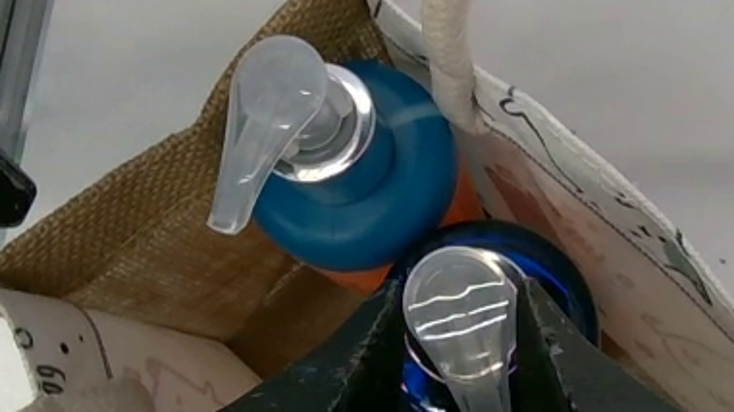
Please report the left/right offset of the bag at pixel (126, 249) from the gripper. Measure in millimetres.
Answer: 88 to the left
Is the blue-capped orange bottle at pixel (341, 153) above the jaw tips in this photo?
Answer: yes
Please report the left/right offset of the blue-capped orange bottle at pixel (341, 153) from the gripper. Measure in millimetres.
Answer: 25 to the left
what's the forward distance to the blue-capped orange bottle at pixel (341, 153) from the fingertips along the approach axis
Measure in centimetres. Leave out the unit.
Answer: 3.2
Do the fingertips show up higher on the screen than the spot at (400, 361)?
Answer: yes
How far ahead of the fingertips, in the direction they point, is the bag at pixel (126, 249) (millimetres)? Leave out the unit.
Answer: 36
